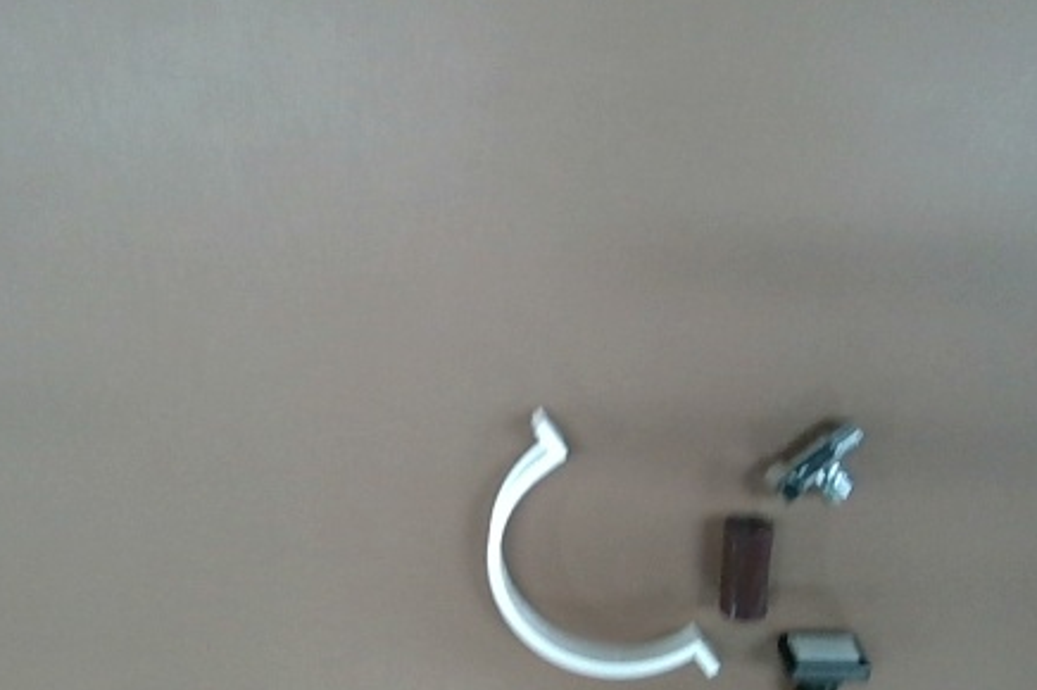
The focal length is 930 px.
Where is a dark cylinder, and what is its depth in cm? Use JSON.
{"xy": [745, 531], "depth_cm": 55.6}
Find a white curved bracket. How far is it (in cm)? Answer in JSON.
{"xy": [593, 660], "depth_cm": 58.4}
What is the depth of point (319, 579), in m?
0.59
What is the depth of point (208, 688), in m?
0.61
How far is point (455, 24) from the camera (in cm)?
49.4
